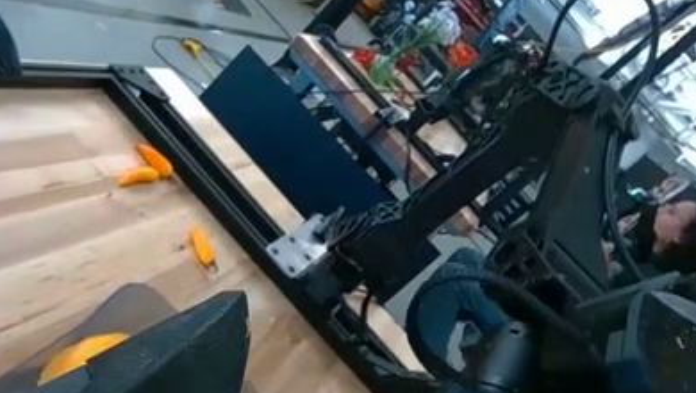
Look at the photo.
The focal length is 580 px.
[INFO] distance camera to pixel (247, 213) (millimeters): 764
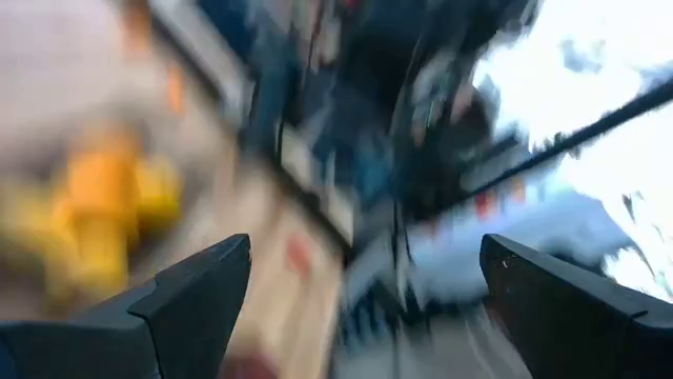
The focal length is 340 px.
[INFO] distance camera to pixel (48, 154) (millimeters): 361
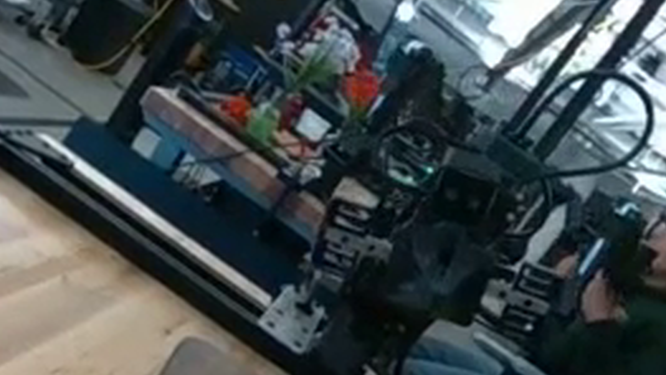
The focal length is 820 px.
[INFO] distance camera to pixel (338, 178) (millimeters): 1989
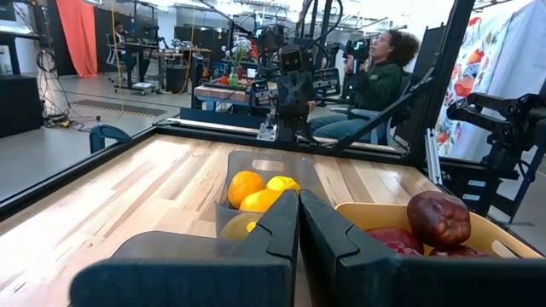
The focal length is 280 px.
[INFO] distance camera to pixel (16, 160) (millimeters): 2447
